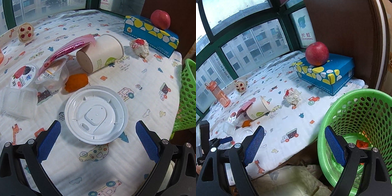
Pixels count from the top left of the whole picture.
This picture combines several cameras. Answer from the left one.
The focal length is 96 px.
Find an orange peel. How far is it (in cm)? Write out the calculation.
Position in the image: (76, 82)
Endpoints: (64, 87), (87, 76)
Apparent span = √((87 - 64)² + (87 - 76)²) = 25 px
True span ≈ 4.7 cm
Depth = focal length × true span / apparent span = 96 × 4.7 / 25 = 18.0 cm
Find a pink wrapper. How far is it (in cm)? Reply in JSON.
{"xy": [66, 50], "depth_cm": 14.0}
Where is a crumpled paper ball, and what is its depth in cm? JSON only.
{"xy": [139, 47], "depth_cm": 22.5}
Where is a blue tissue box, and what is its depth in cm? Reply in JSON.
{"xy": [150, 31], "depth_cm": 25.2}
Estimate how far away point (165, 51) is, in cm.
27.2
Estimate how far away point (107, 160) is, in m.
0.118
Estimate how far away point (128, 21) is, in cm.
27.8
